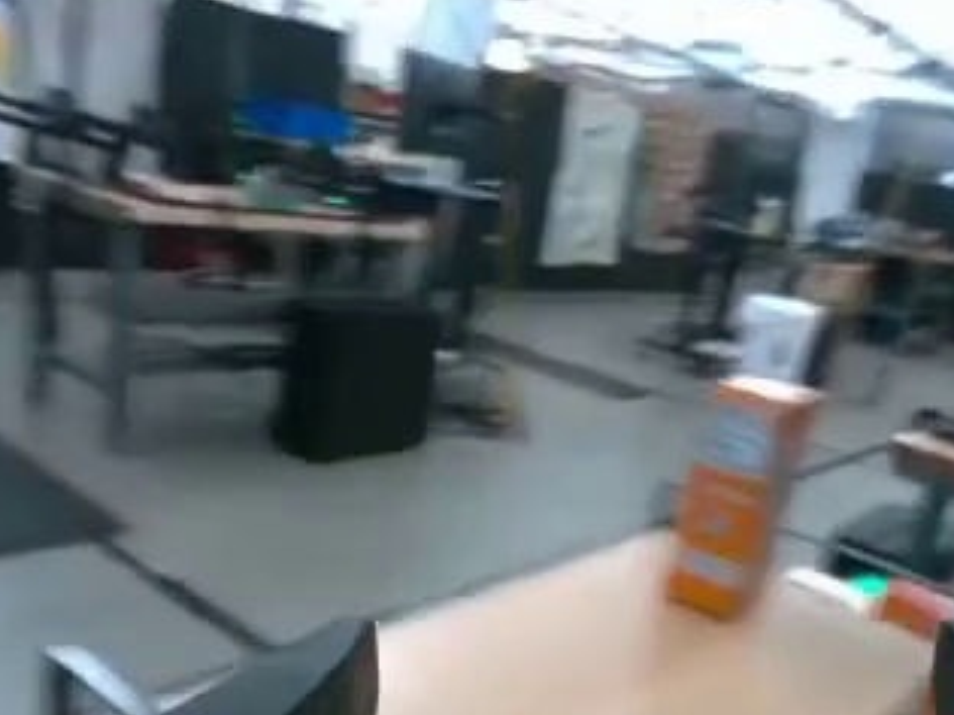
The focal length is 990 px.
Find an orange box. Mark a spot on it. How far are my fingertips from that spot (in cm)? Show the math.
Where the fingertips would meet: at (669, 667), depth ~ 11.0 cm
Orange box: at (737, 486), depth ~ 50.5 cm
Ahead = object depth - fingertip depth = 50.5 - 11.0 = 39.5 cm
Right of the fingertips ~ 7.1 cm
Down from the fingertips ~ -2.4 cm
Total distance = sqrt(ahead**2 + right**2 + down**2) = sqrt(39.5**2 + 7.1**2 + (-2.4)**2) = 40.2 cm
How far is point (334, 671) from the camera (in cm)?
9.1
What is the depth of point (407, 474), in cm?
361.8
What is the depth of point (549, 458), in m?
4.096
